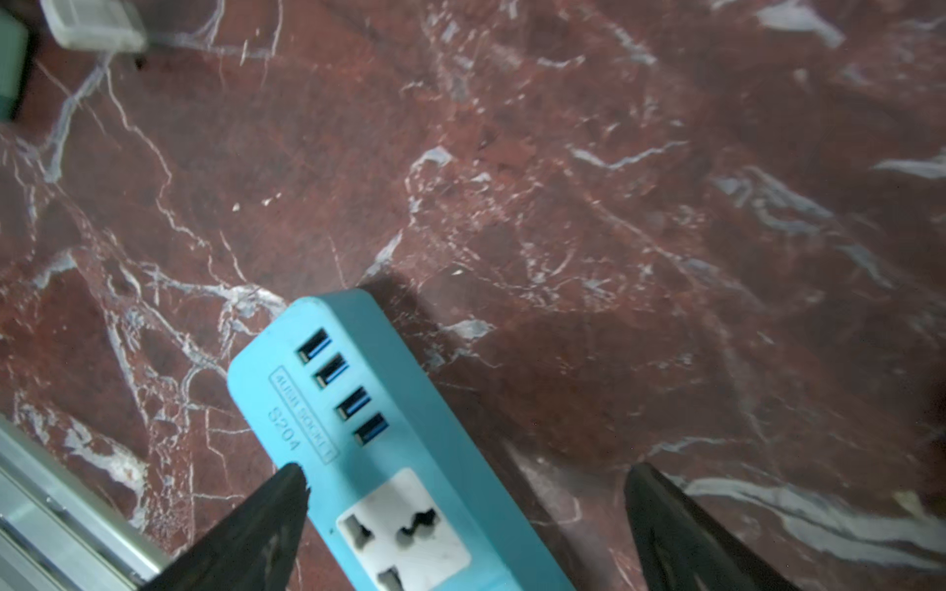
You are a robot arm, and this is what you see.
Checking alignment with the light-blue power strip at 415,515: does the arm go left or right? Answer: Left.
